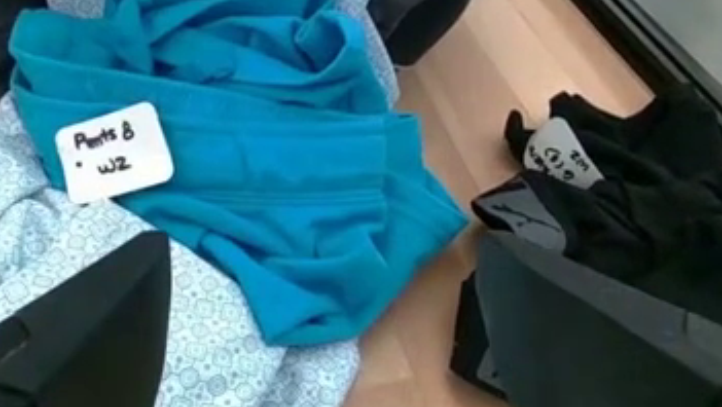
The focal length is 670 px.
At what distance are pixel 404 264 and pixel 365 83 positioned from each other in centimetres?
8.0

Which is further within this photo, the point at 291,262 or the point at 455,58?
the point at 455,58

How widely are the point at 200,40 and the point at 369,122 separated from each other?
81 millimetres

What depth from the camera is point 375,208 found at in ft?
0.93

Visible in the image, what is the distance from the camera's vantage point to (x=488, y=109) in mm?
434

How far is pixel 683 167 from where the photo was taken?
1.290 ft

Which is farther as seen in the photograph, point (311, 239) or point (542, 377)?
point (311, 239)

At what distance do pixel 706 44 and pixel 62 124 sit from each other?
2.14 metres

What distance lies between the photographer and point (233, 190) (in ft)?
0.91

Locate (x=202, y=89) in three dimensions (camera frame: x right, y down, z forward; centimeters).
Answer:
(-6.7, -4.8, 27.3)

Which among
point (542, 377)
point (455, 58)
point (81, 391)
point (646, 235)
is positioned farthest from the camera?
point (455, 58)

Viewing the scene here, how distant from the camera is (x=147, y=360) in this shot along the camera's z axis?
0.09 metres

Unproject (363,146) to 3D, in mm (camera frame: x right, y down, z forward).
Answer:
(0, -24, 287)

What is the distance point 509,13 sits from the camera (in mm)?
508

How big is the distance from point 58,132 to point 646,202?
27.7 cm

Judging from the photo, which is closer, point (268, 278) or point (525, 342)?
point (525, 342)

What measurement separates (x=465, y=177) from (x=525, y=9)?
190 mm

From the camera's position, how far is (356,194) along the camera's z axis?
285 millimetres

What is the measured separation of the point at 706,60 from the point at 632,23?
5.563ft

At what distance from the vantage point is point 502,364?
103 mm

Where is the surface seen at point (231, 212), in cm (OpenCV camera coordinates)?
(-5.4, 0.4, 27.1)

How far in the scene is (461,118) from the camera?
1.394 ft

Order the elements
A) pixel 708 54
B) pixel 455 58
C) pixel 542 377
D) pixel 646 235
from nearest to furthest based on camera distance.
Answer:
pixel 542 377 < pixel 646 235 < pixel 455 58 < pixel 708 54
